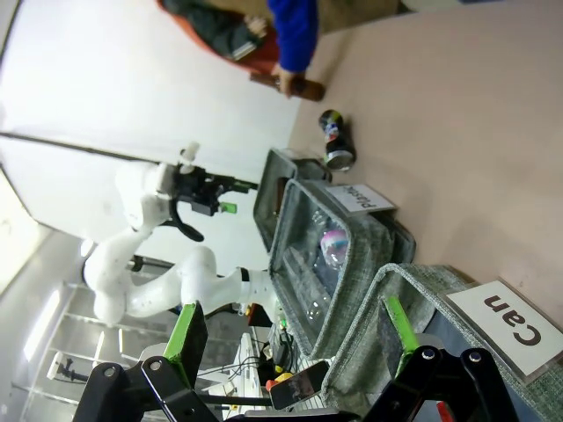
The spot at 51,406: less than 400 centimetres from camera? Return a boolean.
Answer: True
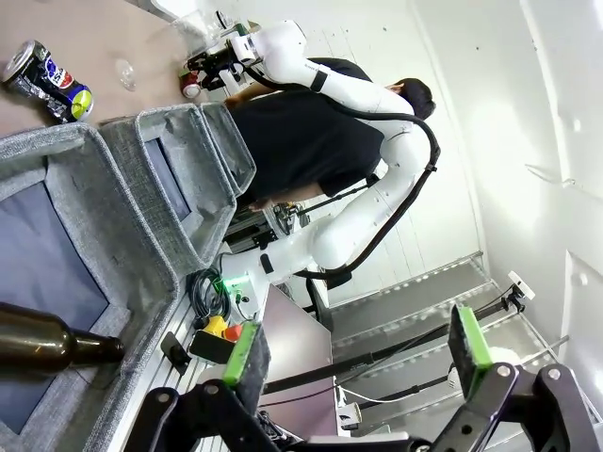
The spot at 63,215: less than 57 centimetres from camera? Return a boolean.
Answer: True
